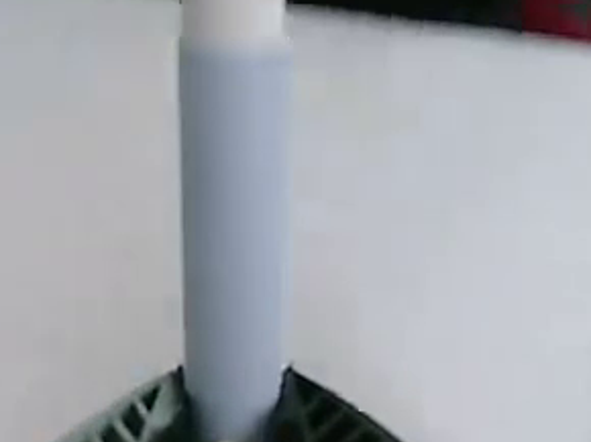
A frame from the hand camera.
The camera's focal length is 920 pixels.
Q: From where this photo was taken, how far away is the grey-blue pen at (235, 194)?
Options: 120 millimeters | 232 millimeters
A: 120 millimeters
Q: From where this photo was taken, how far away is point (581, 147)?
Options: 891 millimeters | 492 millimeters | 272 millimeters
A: 492 millimeters
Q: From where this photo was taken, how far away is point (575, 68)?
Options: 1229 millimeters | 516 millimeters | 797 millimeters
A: 516 millimeters
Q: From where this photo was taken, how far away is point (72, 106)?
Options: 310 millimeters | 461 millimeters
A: 461 millimeters
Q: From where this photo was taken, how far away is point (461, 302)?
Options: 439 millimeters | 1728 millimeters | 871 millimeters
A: 439 millimeters
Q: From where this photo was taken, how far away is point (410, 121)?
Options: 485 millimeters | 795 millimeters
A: 485 millimeters
